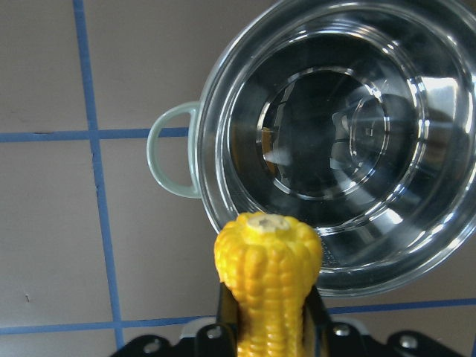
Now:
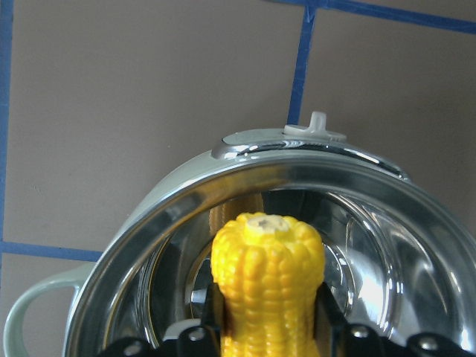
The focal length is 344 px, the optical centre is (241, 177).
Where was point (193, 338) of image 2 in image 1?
on the gripper
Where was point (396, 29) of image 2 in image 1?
out of view
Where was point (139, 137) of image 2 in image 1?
[195, 23]
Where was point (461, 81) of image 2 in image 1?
out of view
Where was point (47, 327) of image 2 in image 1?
[144, 196]
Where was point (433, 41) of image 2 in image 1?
out of view
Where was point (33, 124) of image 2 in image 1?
[105, 24]
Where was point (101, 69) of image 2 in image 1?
out of view
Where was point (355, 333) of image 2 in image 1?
on the gripper
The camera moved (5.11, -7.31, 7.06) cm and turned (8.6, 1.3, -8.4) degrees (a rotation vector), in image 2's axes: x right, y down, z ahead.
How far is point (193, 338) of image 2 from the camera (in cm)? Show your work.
Same point in image 1: it moves with the camera, so can't triangulate
Depth by eye ≈ 11.0 cm
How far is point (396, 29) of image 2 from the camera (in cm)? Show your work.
Same point in image 1: out of view, so can't triangulate
Depth by eye ≈ 29.2 cm
